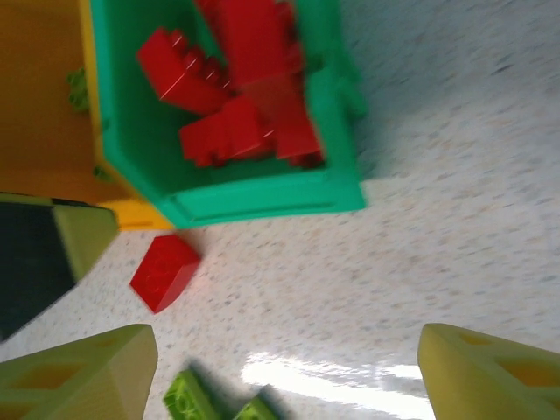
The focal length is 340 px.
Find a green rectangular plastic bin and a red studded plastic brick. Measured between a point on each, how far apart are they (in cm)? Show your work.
Green rectangular plastic bin: pixel (193, 196), depth ≈ 19.3 cm
Red studded plastic brick: pixel (168, 267), depth ≈ 23.7 cm
Difference in the image plane ≈ 5.5 cm
Depth difference = 23.7 − 19.3 = 4.4 cm
Total distance = √(difference in the image plane² + depth difference²) = √(5.5² + 4.4²) = 7.0 cm
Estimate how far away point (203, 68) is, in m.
0.17
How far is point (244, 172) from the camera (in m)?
0.22
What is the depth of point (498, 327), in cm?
17.0
